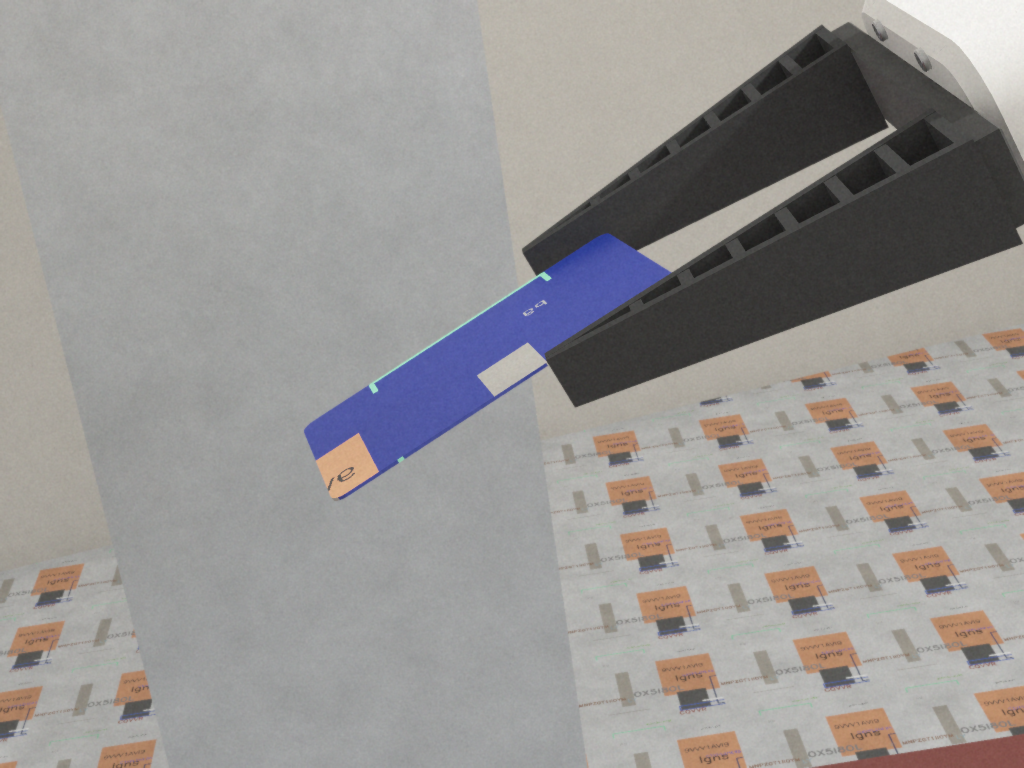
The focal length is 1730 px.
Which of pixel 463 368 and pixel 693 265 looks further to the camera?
pixel 463 368

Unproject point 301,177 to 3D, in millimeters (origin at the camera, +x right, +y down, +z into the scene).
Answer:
(-199, -195, 1640)

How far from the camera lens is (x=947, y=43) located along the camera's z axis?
1.106 feet

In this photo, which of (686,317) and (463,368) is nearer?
(686,317)

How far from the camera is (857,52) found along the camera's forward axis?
0.397m

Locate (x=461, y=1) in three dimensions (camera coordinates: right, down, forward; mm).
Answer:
(-46, -350, 1588)

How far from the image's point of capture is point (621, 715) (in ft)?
7.383

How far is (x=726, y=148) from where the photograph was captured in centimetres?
40.8

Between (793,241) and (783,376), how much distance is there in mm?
2871

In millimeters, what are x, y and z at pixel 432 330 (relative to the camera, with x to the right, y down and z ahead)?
(-78, -53, 1707)

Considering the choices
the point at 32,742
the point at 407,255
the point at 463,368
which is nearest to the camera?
the point at 463,368

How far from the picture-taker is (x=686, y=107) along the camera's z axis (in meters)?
2.935

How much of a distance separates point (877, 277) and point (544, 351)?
0.075 metres

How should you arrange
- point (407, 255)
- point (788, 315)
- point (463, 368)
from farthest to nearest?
1. point (407, 255)
2. point (463, 368)
3. point (788, 315)

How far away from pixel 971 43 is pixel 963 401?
9.000 feet

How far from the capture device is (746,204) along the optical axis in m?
3.026

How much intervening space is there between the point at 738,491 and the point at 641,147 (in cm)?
61.0

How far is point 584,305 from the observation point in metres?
0.379

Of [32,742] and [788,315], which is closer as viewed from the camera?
[788,315]

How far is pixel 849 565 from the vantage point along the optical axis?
252.4 centimetres

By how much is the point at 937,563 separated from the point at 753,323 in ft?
7.377

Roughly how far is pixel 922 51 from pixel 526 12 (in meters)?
2.515

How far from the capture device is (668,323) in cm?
33.9
